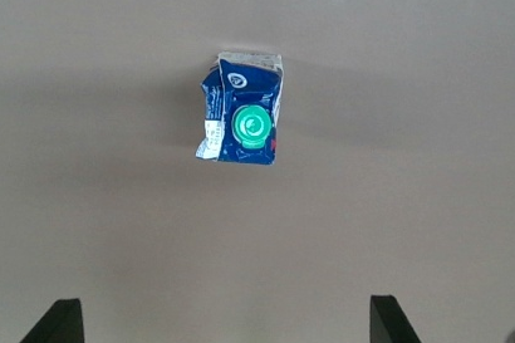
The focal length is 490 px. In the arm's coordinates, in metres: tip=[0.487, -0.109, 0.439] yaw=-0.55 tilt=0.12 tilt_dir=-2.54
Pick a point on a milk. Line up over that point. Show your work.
Milk: at (244, 123)
Where the gripper would land: (256, 136)
Error right in the picture ≈ -0.010 m
Error up in the picture ≈ 0.010 m
Picture right, in the arm's axes = (cos(yaw), sin(yaw)) = (cos(-0.55), sin(-0.55)) = (0.853, -0.523)
Picture up, in the arm's axes = (-sin(yaw), cos(yaw)) = (0.523, 0.853)
Move = error right × picture right + error up × picture up = -0.010 × (0.853, -0.523) + 0.010 × (0.523, 0.853) = (-0.003, 0.014) m
New position = tip + move = (0.487, -0.109) + (-0.003, 0.014) = (0.484, -0.095) m
Distance to move = √((-0.003)² + 0.014²) = 0.014 m
Lined up already (within 0.02 m)? 0.014 < 0.02, so yes
